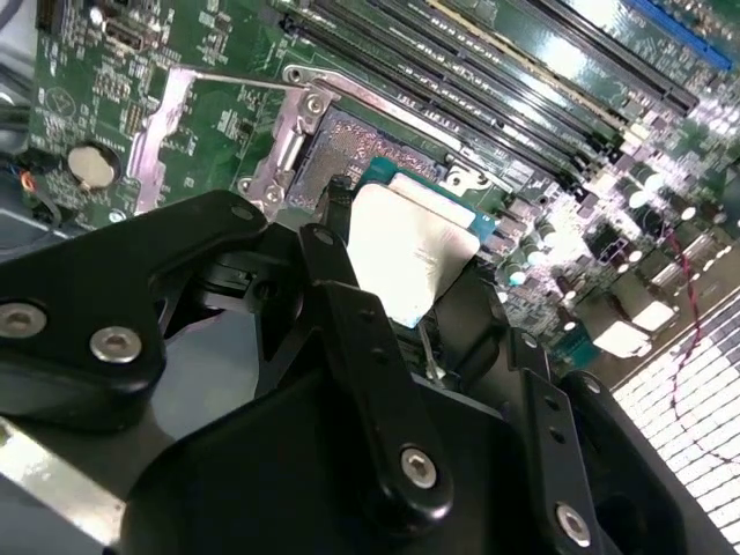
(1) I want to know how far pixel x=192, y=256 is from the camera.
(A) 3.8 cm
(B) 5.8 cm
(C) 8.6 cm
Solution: (C)
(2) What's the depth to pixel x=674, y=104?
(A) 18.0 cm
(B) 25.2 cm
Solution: (A)
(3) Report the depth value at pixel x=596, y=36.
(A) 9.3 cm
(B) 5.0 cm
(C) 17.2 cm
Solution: (C)
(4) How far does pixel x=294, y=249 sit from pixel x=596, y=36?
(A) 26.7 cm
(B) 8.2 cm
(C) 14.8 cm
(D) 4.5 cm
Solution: (C)
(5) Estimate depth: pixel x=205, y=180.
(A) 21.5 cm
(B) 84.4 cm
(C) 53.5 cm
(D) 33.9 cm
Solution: (A)
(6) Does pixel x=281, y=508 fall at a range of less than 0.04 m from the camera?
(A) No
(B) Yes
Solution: (A)
